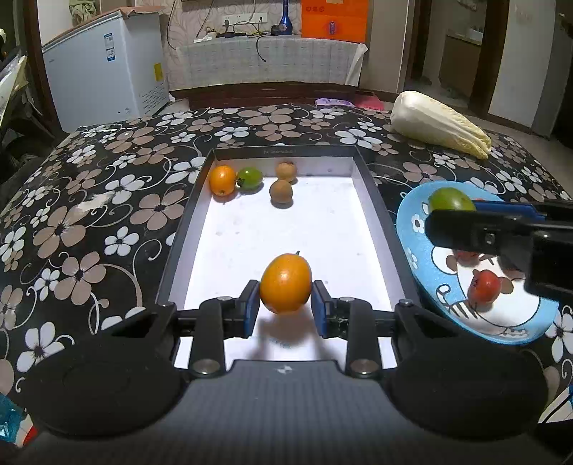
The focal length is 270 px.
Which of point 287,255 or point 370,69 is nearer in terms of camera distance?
point 287,255

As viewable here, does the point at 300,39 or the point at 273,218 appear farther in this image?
the point at 300,39

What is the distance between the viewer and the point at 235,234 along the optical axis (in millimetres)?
259

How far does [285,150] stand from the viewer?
0.307 metres

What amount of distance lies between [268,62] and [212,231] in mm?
1613

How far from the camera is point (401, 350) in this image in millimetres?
77

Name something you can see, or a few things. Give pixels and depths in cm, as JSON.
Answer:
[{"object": "tray", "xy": [372, 186], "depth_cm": 25.2}, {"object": "orange fruit", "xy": [285, 283], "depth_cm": 14.4}]

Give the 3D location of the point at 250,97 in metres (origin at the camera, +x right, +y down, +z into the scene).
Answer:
(-0.242, -0.865, 1.670)

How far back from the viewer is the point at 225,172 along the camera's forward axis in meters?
0.285

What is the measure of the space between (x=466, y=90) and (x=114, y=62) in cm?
336.4

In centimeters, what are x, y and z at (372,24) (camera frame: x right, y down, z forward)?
(66.0, -153.7, 154.1)

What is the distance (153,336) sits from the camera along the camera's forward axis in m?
0.070

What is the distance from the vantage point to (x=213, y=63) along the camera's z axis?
4.854 ft

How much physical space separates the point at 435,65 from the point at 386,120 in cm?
334.4

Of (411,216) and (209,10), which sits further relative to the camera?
(209,10)

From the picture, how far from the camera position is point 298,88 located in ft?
5.290

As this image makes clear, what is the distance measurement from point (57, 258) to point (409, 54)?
2.409 m

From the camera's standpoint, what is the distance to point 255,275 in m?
0.224
